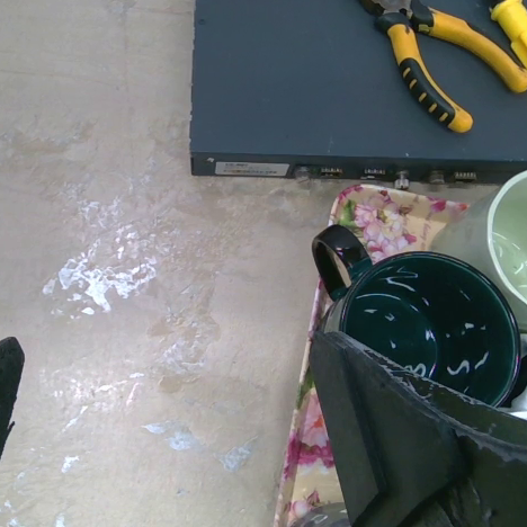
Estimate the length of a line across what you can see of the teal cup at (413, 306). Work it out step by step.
Real size ~ 11.6 cm
Endpoints: (316, 265), (521, 352)
Size in the image = sqrt((521 - 316)**2 + (352 - 265)**2) = 223 px
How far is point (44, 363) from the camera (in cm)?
32.4
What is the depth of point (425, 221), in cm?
34.1
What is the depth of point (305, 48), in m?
0.328
